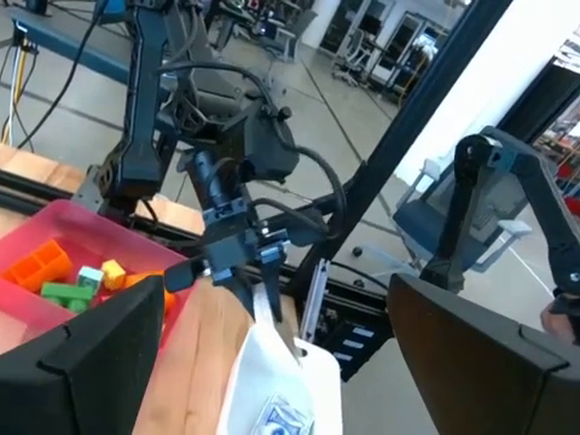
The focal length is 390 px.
> From the fingertips, how far forward (along the gripper axis) is the box seen at column 266, row 317?
28.4 cm
